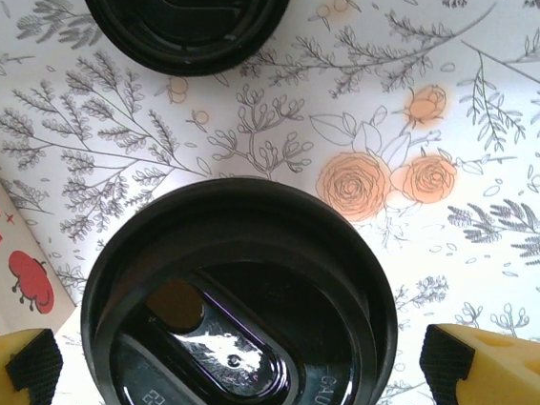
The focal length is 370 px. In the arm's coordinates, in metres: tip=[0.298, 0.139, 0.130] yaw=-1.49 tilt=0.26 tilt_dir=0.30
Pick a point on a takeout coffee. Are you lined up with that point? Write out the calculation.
Takeout coffee: at (238, 307)
Where the gripper would land: (244, 317)
Offset right in the image ≈ -0.002 m
Offset up in the image ≈ 0.003 m
Image right, in the arm's axes = (cos(yaw), sin(yaw)) = (cos(-1.49), sin(-1.49)) = (0.081, -0.997)
Image up, in the arm's axes = (-sin(yaw), cos(yaw)) = (0.997, 0.081)
Move = offset right × image right + offset up × image up = -0.002 × (0.081, -0.997) + 0.003 × (0.997, 0.081) = (0.003, 0.002) m
Goal = tip + move = (0.298, 0.139) + (0.003, 0.002) = (0.301, 0.141) m
Length of the move = √(0.003² + 0.002²) = 0.004 m
Lined up (within 0.02 m)? 0.004 < 0.02, so yes
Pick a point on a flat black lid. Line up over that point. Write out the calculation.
Flat black lid: at (187, 11)
Where the gripper would land: (244, 317)
Offset right in the image ≈ -0.027 m
Offset up in the image ≈ 0.108 m
Image right, in the arm's axes = (cos(yaw), sin(yaw)) = (cos(-1.49), sin(-1.49)) = (0.081, -0.997)
Image up, in the arm's axes = (-sin(yaw), cos(yaw)) = (0.997, 0.081)
Move = offset right × image right + offset up × image up = -0.027 × (0.081, -0.997) + 0.108 × (0.997, 0.081) = (0.105, 0.036) m
Goal = tip + move = (0.298, 0.139) + (0.105, 0.036) = (0.403, 0.175) m
Length of the move = √(0.105² + 0.036²) = 0.111 m
Lined up before moving (within 0.02 m)? 0.111 ≥ 0.02, so no
